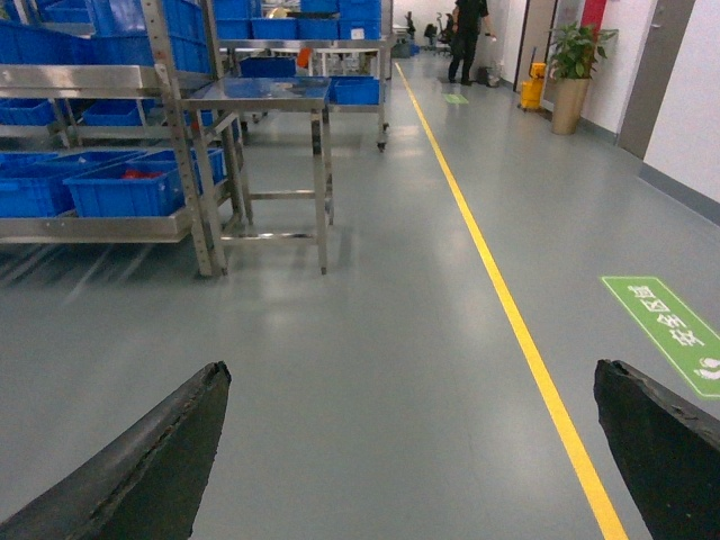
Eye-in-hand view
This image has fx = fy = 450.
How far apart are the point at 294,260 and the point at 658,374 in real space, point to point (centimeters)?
The Euclidean distance from the point at 294,260 to the point at 658,374 measures 158.3 cm.

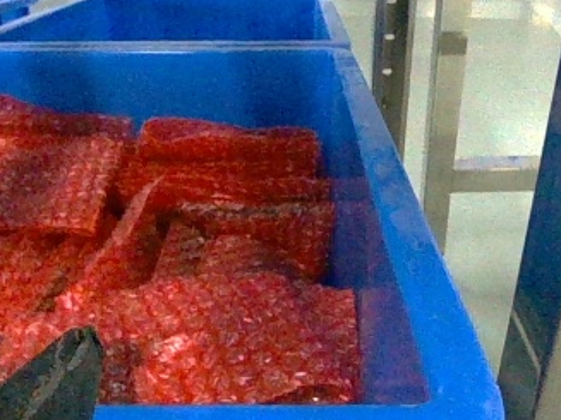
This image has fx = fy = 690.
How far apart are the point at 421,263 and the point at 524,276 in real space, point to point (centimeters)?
The Euclidean distance from the point at 421,263 to the point at 524,276 measures 9.8 cm.

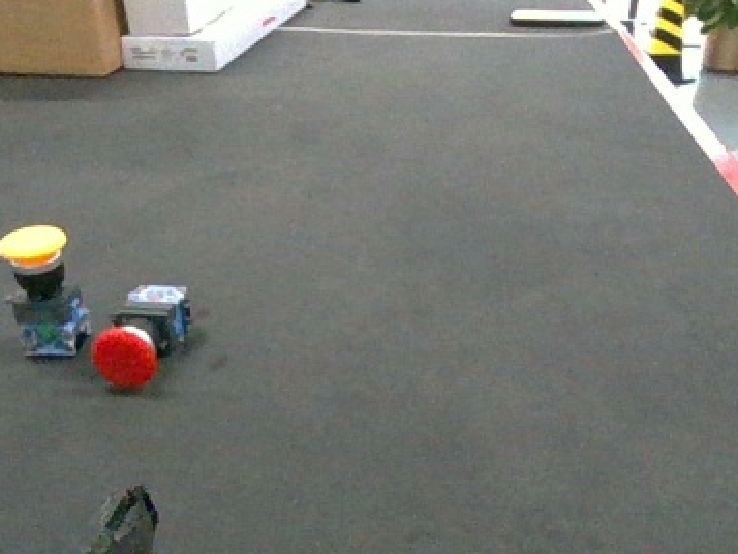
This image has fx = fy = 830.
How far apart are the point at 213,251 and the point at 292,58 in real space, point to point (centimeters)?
The Euclidean distance from the point at 213,251 to the point at 292,58 measures 67.8 cm.

